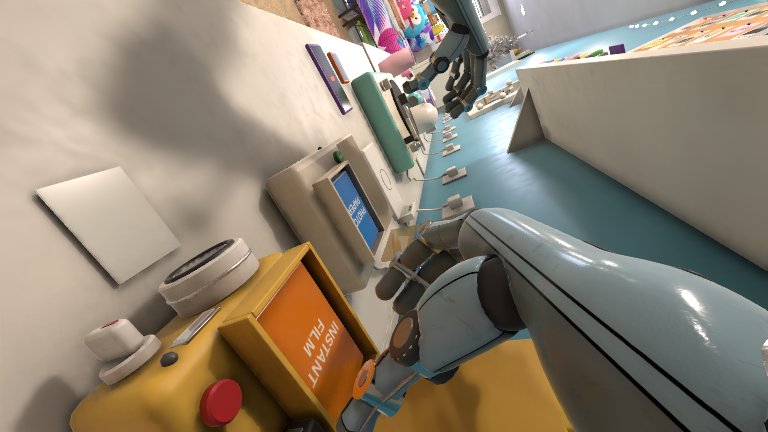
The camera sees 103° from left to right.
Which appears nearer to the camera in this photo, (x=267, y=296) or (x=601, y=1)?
(x=267, y=296)

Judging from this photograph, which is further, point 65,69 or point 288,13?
point 288,13

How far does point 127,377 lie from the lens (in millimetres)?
138

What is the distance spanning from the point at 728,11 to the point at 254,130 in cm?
186.8

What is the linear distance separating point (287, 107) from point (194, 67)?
5.70 inches

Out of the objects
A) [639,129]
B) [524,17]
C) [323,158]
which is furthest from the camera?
[524,17]

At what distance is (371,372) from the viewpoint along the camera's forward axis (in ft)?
0.462

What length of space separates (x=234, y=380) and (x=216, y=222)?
144mm

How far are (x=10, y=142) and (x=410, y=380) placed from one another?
0.231 m

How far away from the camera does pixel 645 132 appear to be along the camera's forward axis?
1.363ft

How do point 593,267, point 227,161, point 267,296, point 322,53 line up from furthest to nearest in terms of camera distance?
point 322,53, point 227,161, point 267,296, point 593,267

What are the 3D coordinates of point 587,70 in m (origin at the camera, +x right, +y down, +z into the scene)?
(0.334, -0.239, 0.509)

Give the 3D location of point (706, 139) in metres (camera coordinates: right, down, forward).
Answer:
(0.327, -0.077, 0.314)

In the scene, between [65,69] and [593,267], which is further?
[65,69]

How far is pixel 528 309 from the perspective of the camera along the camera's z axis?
8.1cm

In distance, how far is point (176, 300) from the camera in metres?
0.169

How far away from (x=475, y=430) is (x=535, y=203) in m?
0.559

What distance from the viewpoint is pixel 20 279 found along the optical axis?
0.475ft

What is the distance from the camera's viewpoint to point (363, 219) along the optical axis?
1.248 feet

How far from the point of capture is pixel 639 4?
219.1 centimetres

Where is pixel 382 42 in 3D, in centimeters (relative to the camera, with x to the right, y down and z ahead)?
(-2.1, -237.6, 424.5)

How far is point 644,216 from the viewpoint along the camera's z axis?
1.500ft

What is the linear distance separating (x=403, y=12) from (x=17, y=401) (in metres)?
5.856
